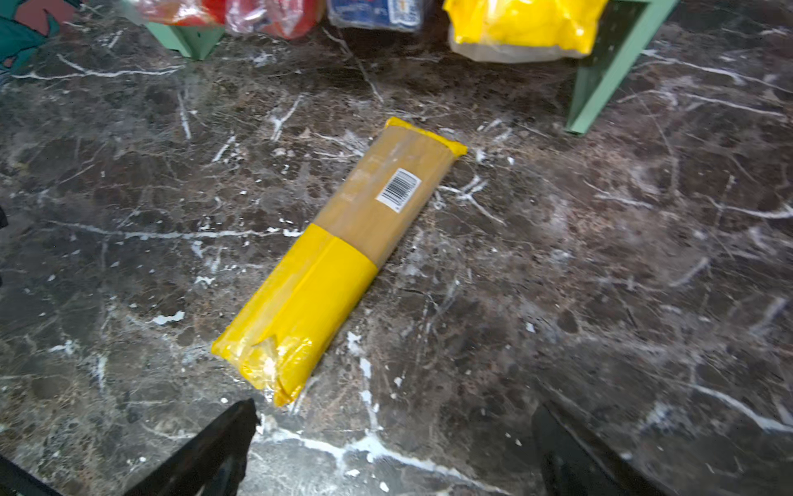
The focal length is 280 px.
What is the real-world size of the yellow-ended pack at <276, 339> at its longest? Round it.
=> 0.26 m.
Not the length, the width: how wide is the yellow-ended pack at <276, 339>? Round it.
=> 0.07 m.
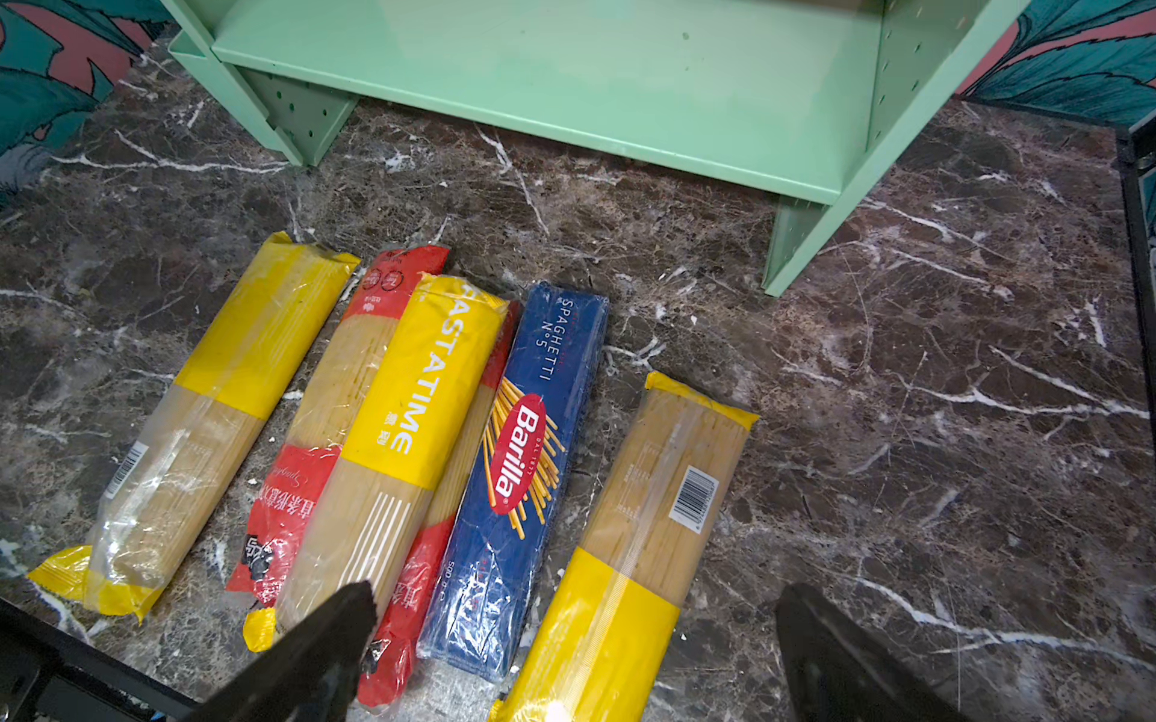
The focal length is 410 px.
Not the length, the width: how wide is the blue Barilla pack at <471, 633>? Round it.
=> 0.07 m.
